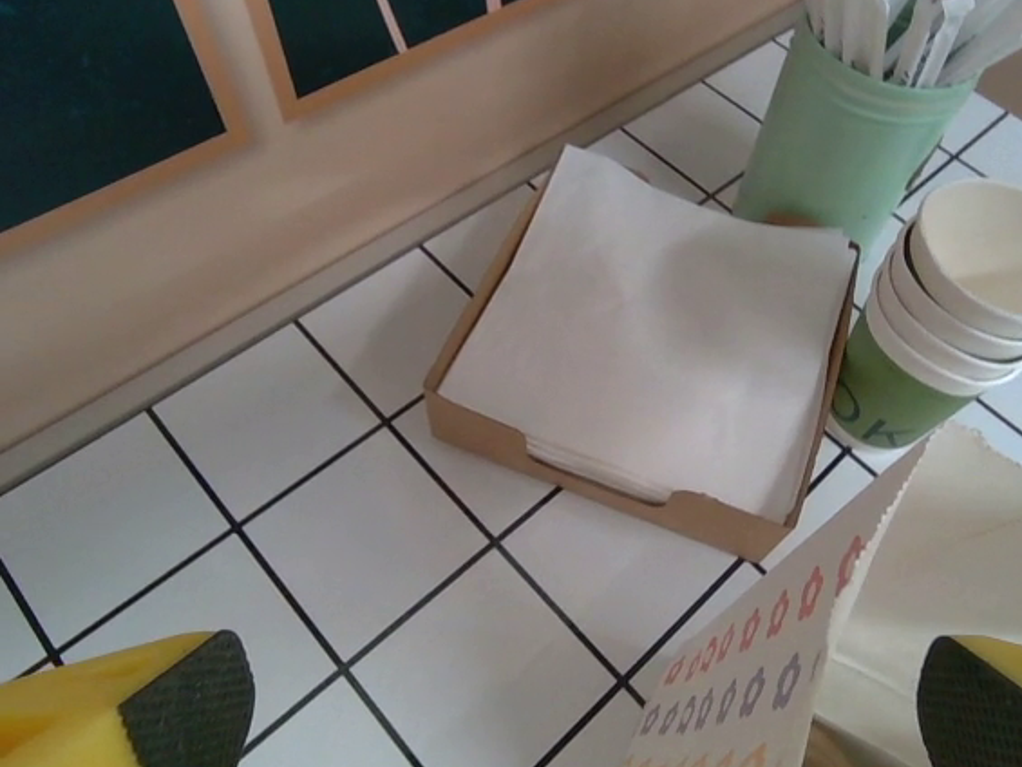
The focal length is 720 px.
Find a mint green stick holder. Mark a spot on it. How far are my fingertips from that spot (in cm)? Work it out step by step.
Where the fingertips would meet: at (586, 667), depth ~ 9.4 cm
Mint green stick holder: at (845, 136), depth ~ 40.9 cm
Ahead = object depth - fingertip depth = 40.9 - 9.4 = 31.5 cm
Right of the fingertips ~ 15.4 cm
Down from the fingertips ~ -19.0 cm
Distance = sqrt(ahead**2 + right**2 + down**2) = sqrt(31.5**2 + 15.4**2 + (-19.0)**2) = 39.9 cm
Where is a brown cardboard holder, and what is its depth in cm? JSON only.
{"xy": [697, 516], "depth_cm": 37.7}
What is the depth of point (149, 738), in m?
0.074
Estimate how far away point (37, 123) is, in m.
0.316
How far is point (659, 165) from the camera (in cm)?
55.8
